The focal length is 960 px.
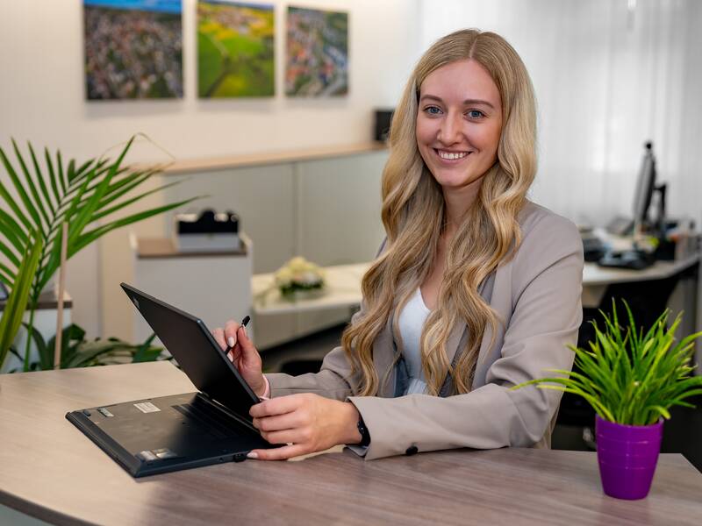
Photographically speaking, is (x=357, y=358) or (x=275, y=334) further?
(x=275, y=334)

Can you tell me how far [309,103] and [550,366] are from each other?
5536mm

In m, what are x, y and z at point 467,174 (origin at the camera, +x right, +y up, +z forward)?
(0.27, 0.20, 2.19)

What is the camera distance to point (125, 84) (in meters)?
5.75

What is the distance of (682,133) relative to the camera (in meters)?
7.04

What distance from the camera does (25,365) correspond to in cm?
288

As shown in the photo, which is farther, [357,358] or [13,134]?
[13,134]

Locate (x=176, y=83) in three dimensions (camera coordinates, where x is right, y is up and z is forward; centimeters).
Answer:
(-111, 115, 610)

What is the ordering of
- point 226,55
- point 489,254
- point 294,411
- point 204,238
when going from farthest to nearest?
1. point 226,55
2. point 204,238
3. point 489,254
4. point 294,411

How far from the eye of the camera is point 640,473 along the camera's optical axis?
158 centimetres

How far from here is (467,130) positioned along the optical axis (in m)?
2.16

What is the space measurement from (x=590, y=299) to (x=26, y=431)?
4.22 meters

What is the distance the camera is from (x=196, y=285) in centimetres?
470

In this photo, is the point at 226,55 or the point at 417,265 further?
the point at 226,55

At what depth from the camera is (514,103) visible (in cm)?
214

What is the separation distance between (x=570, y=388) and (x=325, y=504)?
17.9 inches

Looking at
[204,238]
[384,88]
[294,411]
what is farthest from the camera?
[384,88]

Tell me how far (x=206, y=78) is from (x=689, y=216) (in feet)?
11.8

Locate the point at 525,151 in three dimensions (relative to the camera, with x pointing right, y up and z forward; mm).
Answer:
(392, 252, 2148)

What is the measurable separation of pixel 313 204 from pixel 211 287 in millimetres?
2080

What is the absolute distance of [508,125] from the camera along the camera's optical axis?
2.15m

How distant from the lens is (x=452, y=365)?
2.17 m

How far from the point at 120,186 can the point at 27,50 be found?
2.71 m
